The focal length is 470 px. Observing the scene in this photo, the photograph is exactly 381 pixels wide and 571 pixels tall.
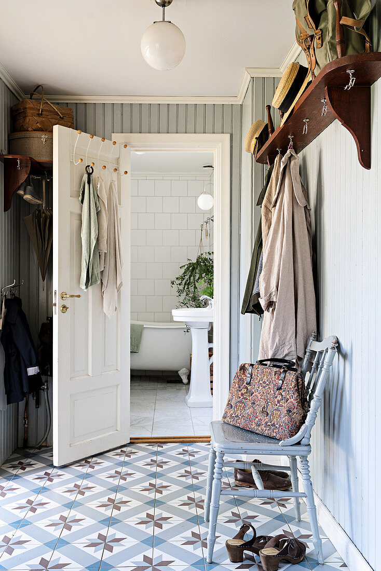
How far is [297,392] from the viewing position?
1949 millimetres

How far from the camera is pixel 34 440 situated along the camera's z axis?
3371 millimetres

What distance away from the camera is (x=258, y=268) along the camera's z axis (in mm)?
2438

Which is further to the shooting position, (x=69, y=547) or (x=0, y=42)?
(x=0, y=42)

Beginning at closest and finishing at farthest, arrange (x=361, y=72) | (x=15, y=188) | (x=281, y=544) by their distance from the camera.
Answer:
(x=361, y=72), (x=281, y=544), (x=15, y=188)

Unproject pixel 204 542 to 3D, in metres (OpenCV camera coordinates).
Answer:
(0.06, 1.13, 2.06)

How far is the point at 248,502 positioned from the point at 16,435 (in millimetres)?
1760

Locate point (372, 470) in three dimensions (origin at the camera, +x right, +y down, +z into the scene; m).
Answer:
(0.64, 0.65, 1.64)

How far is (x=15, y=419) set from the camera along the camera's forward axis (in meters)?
3.29

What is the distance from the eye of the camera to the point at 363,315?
1726 millimetres

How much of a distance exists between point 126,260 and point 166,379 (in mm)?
2617

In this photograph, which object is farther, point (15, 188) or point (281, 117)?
point (15, 188)

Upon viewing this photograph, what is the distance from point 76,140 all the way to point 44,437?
81.6 inches

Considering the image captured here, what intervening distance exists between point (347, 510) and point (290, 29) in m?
2.34

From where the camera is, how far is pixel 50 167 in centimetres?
322

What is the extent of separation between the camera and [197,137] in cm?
341

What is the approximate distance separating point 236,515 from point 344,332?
1.10 meters

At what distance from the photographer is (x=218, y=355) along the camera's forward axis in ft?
11.2

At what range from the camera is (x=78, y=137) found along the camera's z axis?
3.05 m

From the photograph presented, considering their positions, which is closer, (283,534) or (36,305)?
(283,534)

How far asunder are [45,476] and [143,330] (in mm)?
2551

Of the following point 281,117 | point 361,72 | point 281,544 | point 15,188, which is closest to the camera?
point 361,72

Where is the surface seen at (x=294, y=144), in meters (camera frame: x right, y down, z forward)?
(0.54, -0.74, 2.45)
